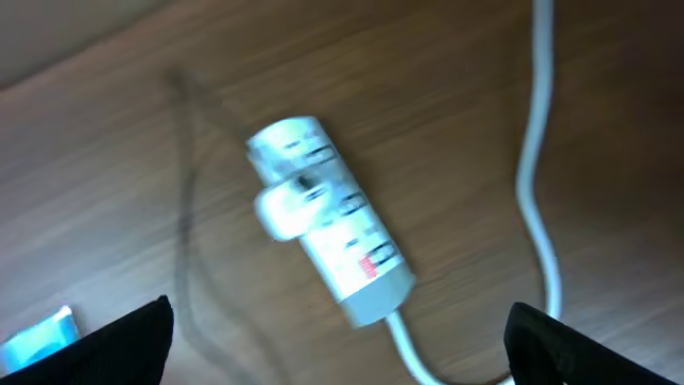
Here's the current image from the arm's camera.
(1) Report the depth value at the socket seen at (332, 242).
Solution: 12.3 inches
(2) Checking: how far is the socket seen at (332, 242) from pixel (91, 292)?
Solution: 9.9 inches
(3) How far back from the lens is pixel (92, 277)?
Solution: 13.6 inches
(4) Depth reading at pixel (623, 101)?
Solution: 13.4 inches
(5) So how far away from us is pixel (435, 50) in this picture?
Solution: 14.0 inches
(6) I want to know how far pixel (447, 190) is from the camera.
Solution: 13.3 inches
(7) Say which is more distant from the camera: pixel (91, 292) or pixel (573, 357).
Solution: pixel (91, 292)
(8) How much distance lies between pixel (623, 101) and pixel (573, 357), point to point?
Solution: 15.0 inches
